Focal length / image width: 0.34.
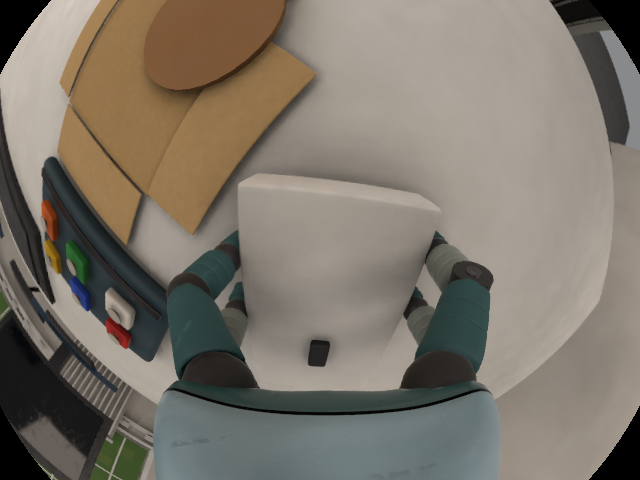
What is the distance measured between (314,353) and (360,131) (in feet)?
0.436

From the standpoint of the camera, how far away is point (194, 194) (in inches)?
4.77

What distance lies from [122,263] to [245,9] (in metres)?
0.214

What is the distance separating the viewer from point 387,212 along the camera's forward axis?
0.087 m

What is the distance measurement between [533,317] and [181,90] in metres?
0.434

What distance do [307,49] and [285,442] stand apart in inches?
6.03

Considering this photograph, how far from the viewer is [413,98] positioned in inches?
3.93

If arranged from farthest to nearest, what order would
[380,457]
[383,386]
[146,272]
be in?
[383,386] > [146,272] > [380,457]

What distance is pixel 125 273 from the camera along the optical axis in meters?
0.137

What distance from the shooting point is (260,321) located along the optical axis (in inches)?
4.60

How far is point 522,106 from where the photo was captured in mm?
88

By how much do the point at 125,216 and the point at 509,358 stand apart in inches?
20.80

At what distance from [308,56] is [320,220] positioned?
96mm

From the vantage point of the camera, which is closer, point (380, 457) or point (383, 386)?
point (380, 457)

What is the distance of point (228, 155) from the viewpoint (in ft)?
0.365

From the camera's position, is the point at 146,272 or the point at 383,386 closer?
the point at 146,272

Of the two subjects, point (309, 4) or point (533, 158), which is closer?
point (309, 4)

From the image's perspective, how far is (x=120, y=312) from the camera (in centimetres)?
13.8

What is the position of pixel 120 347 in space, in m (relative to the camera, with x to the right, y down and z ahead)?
(-0.371, 0.200, 0.246)

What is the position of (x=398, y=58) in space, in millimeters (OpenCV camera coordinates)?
(46, -105, 89)

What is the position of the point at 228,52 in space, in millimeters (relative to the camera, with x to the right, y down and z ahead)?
(-50, -102, 79)

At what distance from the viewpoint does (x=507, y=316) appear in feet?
0.574

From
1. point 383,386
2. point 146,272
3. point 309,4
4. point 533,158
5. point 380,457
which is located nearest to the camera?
point 380,457
